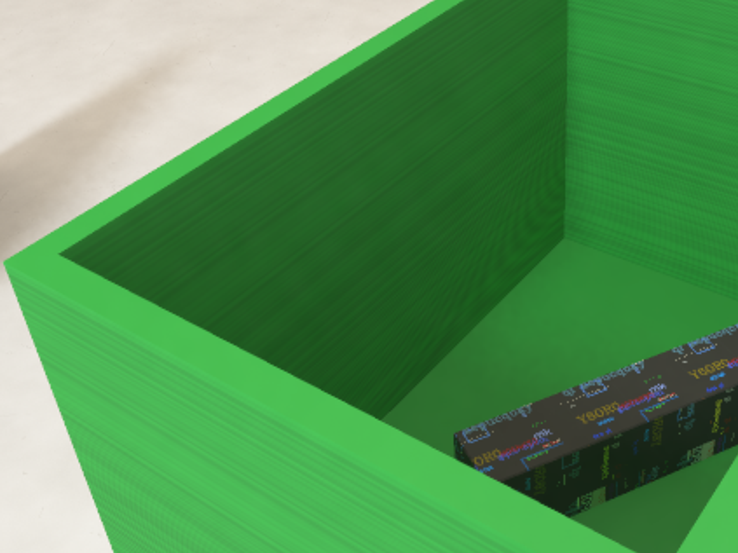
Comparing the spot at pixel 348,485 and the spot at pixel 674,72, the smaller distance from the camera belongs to the spot at pixel 348,485.
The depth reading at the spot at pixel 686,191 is sixty-two centimetres.
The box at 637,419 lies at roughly fifty-one centimetres from the camera.
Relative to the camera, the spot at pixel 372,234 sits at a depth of fifty-two centimetres.
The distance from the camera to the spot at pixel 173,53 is one hundred centimetres.
